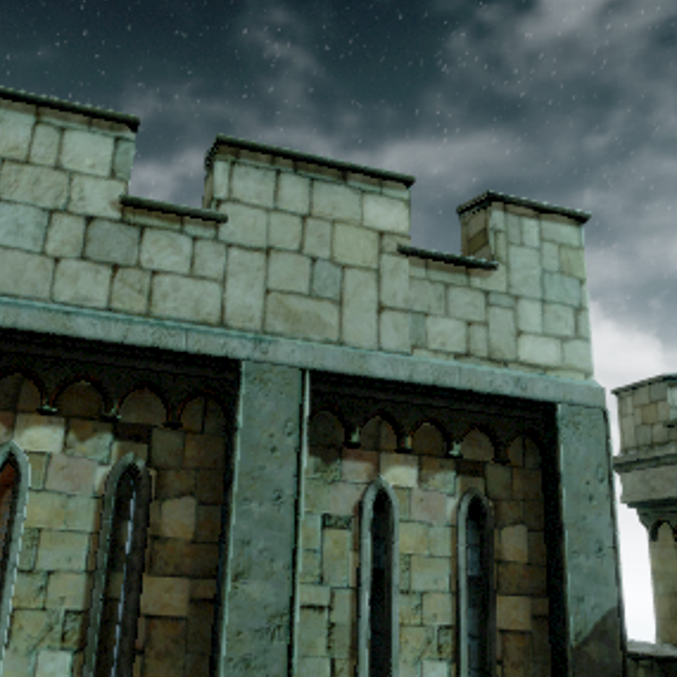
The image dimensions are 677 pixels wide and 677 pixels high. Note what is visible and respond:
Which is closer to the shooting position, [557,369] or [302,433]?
[302,433]

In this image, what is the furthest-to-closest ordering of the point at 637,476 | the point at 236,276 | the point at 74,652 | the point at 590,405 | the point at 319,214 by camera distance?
the point at 637,476
the point at 590,405
the point at 319,214
the point at 236,276
the point at 74,652

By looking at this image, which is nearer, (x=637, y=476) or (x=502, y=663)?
(x=502, y=663)

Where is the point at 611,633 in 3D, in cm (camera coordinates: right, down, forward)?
(247, 269, 714)

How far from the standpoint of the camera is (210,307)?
661cm

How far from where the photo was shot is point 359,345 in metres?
7.05

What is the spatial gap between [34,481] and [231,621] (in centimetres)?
192

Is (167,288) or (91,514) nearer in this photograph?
(91,514)

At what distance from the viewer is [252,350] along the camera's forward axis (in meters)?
6.61

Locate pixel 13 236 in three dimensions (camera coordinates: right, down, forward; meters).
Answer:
(-2.72, -0.85, 6.15)

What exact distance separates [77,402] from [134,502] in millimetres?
955

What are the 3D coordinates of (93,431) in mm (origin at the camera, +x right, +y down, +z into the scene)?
(-2043, 771, 6173)

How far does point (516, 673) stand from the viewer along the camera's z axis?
6.97 meters

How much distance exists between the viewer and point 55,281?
618 centimetres

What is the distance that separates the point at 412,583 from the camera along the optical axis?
6.84 m

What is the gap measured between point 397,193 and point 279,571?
12.5 feet

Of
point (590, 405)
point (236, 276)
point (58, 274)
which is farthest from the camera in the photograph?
point (590, 405)

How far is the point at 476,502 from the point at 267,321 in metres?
2.62

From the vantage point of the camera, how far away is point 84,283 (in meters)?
6.26

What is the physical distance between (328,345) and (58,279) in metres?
2.45

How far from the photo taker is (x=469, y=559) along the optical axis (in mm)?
7330

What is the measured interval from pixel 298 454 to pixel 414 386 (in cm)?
135

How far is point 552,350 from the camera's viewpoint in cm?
785
